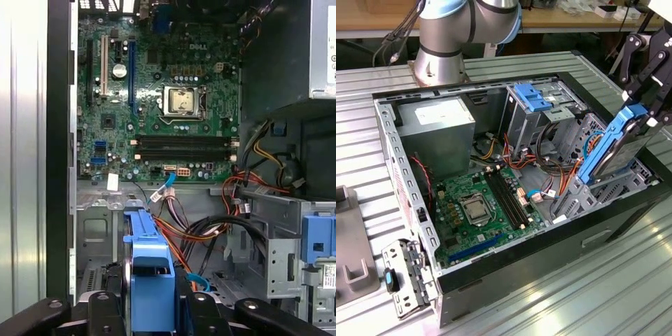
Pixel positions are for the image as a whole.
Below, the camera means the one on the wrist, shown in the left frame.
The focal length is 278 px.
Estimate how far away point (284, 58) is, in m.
0.32
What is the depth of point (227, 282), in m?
0.41
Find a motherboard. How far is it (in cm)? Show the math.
Position in the image: (163, 105)
Edges: (156, 180), (159, 26)
Size in pixels = √((159 - 156)² + (180 - 26)²) = 154 px
True size ≈ 22.9 cm
Depth = focal length × true size / size in pixels = 278 × 22.9 / 154 = 41.3 cm
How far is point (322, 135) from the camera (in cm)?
39.0
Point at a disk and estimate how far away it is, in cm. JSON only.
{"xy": [149, 269], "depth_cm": 13.4}
